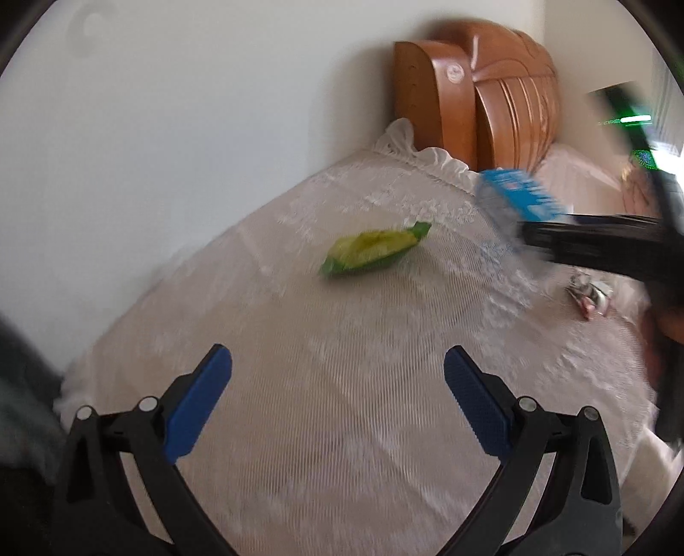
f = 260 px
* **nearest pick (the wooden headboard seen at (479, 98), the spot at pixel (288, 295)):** spot at pixel (288, 295)
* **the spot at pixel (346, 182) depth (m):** 0.364
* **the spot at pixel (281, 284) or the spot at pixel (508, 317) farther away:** spot at pixel (281, 284)
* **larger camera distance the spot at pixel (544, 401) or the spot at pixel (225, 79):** spot at pixel (225, 79)
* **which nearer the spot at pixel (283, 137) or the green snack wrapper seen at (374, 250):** green snack wrapper seen at (374, 250)
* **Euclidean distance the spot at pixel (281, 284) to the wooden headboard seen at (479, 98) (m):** 0.476
